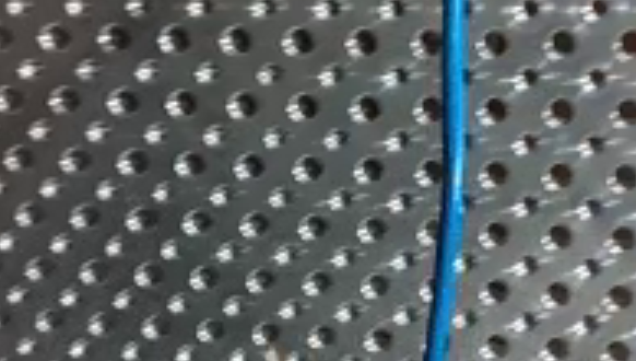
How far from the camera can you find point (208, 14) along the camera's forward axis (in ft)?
1.040

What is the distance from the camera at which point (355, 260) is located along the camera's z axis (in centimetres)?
32.8

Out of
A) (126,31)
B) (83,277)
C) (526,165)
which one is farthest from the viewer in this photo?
(83,277)

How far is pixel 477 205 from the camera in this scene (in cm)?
31.0

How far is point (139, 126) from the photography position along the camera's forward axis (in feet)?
1.095

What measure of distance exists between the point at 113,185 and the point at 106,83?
0.035 metres

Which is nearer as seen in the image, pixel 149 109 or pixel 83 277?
pixel 149 109

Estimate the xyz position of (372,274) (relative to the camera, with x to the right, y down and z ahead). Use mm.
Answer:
(18, 31, 327)

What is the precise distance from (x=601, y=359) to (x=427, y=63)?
11.2 centimetres

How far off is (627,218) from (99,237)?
0.178 metres

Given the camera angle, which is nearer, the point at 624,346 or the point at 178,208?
the point at 624,346

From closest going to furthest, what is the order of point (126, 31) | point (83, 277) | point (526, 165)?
point (526, 165)
point (126, 31)
point (83, 277)

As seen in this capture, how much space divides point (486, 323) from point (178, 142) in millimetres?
117

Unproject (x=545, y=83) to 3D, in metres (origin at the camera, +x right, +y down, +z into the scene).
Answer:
(0.068, -0.029, 0.294)

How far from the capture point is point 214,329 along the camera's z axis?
35.3cm

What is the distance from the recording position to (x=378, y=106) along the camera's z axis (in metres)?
0.312

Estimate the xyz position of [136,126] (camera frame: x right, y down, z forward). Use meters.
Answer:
(-0.058, -0.017, 0.334)

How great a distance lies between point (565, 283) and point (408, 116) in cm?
7.4

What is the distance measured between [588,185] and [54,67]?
0.573 feet

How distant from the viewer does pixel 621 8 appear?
11.11 inches

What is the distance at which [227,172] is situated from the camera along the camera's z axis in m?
0.330

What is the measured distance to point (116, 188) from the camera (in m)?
0.347
